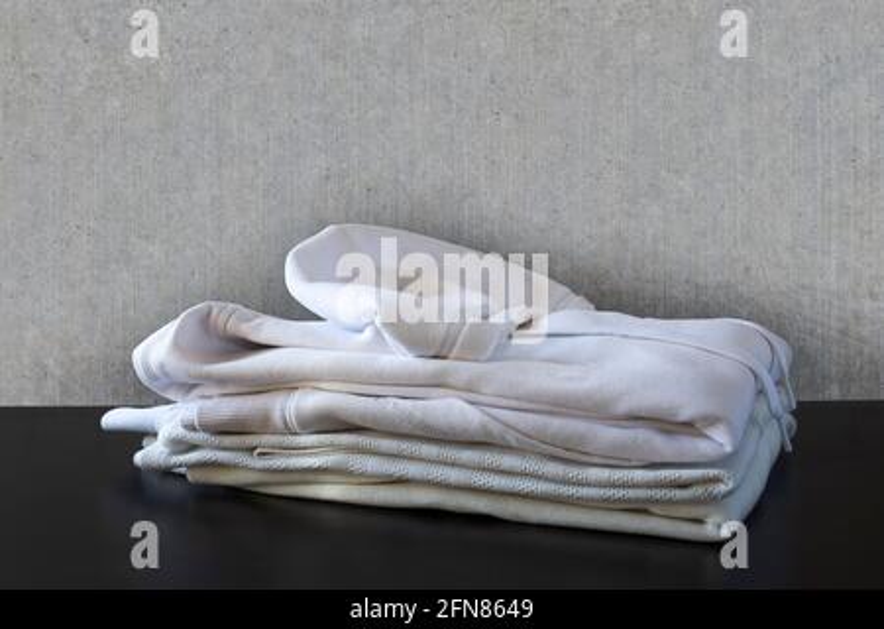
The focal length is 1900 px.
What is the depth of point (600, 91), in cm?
130.0
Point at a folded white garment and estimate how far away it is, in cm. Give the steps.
Pixel: (468, 398)
Edge pixels: (138, 368), (792, 427)
Span in the image = sqrt((792 - 138)**2 + (427 - 368)**2) = 657 px
Real span ~ 38.0 cm
Distance = focal length * real span / span in the image = 1900 * 38.0 / 657 = 109.9 cm
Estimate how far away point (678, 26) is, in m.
1.29
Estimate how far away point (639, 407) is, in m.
1.05
